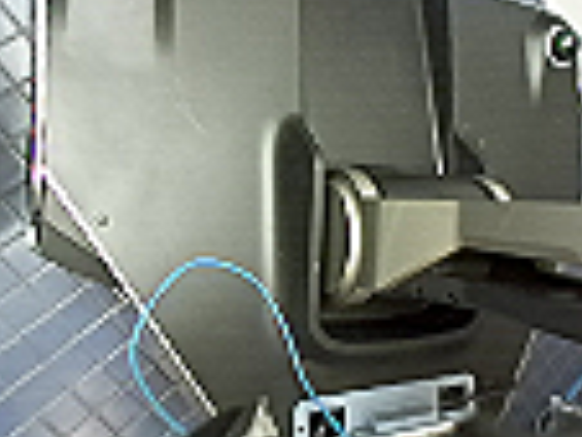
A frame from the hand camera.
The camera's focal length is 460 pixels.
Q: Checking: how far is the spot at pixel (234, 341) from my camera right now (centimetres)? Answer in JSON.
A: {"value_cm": 41.4}
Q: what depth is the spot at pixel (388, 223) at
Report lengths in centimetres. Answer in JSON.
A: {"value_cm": 34.8}
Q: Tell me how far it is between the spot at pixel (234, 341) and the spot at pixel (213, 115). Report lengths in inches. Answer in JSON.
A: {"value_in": 8.1}
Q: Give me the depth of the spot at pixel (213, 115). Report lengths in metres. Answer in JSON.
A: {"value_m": 0.430}
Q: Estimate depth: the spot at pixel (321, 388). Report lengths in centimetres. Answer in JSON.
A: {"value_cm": 44.2}
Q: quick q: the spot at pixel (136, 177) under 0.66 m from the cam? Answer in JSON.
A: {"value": true}
